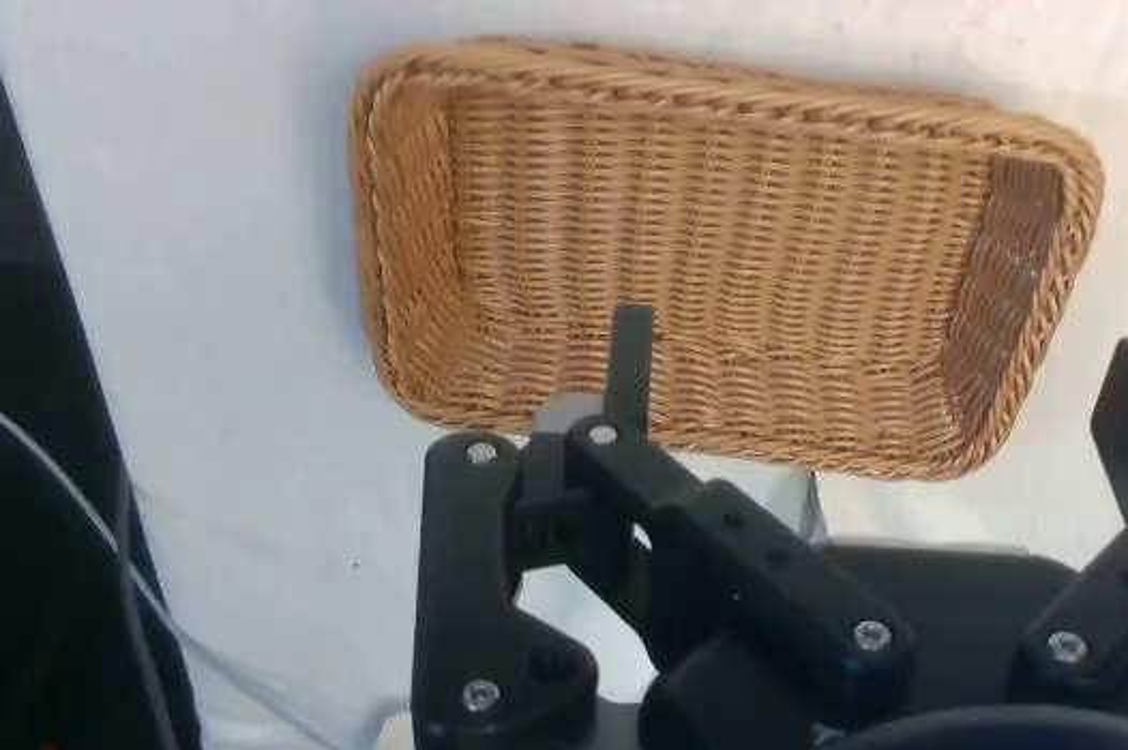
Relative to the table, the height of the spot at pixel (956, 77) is 0.000 m.
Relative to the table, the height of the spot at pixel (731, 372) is 0.022 m.
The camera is 0.523 m above the table.
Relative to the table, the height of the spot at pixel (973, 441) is 0.052 m.
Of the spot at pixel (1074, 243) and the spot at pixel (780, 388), the spot at pixel (1074, 243) is higher.
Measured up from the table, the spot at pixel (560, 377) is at 0.034 m.
